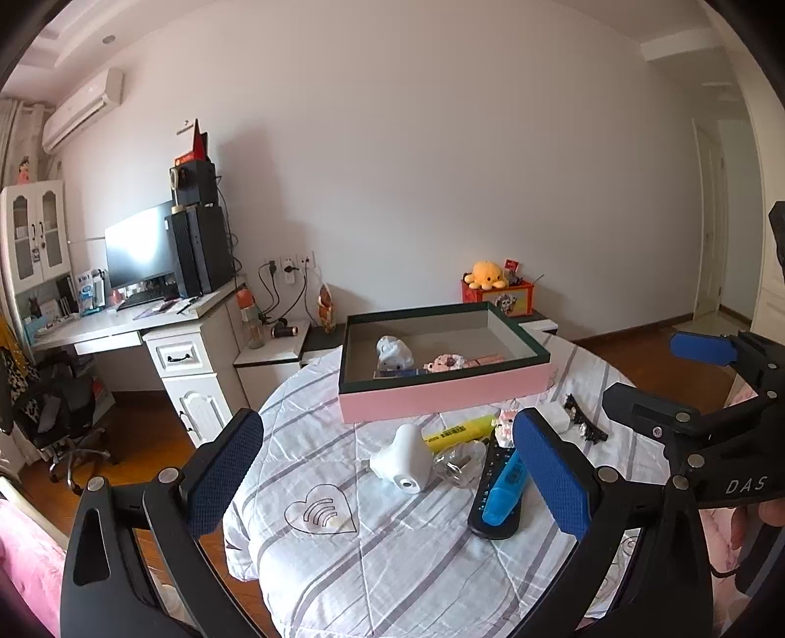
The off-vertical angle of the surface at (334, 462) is 90 deg.
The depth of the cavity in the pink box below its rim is 5 cm.
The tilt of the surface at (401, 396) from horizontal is 87 deg.
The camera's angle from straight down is 69 deg.
